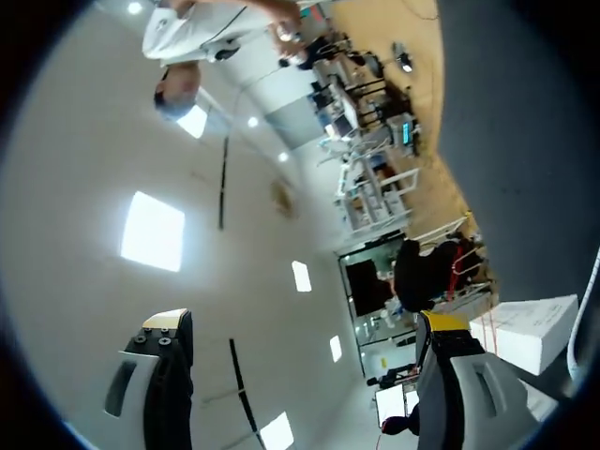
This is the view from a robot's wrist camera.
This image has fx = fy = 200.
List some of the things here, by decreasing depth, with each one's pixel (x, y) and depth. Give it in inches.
1. square ceiling light: [336, 348]; 166.1 in
2. square ceiling light: [303, 283]; 153.1 in
3. white metal frame: [413, 173]; 103.6 in
4. square ceiling light: [194, 123]; 86.9 in
5. computer monitor: [342, 125]; 84.0 in
6. square ceiling light: [153, 234]; 52.6 in

